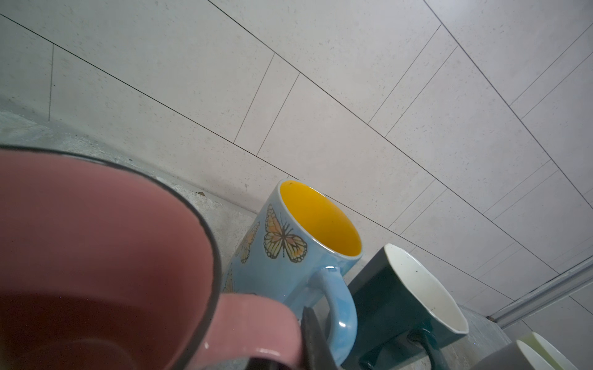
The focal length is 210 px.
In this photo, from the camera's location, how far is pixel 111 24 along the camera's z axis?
223mm

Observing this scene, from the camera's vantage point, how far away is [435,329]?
0.506 feet

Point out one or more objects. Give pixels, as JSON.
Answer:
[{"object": "pink mug", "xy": [96, 239]}]

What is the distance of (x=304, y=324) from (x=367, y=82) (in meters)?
0.29

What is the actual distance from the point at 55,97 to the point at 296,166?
1.025 ft

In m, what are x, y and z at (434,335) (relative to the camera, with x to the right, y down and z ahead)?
(0.112, 0.098, 0.156)

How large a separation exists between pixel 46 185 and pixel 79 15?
0.865 ft

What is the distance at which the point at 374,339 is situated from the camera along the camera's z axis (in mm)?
177

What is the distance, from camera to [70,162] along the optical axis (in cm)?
7.3

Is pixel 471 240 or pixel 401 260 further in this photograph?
pixel 471 240

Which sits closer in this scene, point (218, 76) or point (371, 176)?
point (218, 76)

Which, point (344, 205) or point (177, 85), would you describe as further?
point (344, 205)

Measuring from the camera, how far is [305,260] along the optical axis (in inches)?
5.32

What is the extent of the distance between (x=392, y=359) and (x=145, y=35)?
0.39 metres

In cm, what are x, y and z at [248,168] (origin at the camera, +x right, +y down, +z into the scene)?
(-5.9, -4.2, 32.3)

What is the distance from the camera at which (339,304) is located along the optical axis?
123mm

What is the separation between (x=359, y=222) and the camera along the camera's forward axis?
15.97 inches

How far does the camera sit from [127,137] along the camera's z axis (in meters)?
0.28
